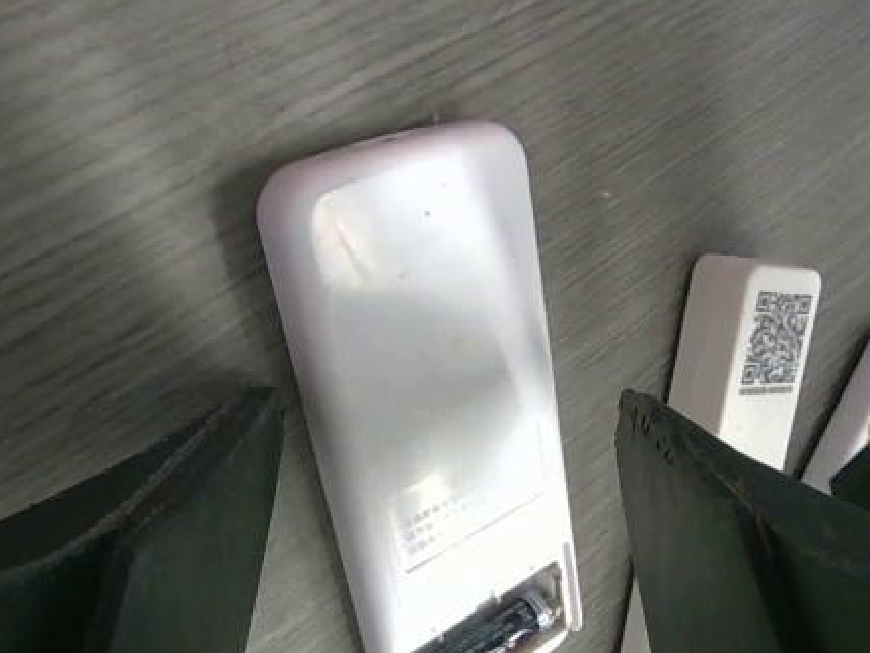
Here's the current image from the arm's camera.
With pixel x increasing to the right, is the image centre's x minus the QR code's x-coordinate positive or negative?
Negative

If I'm looking into the lens and want the QR code moved next to the white remote control, do I move it to my left or right?
Right

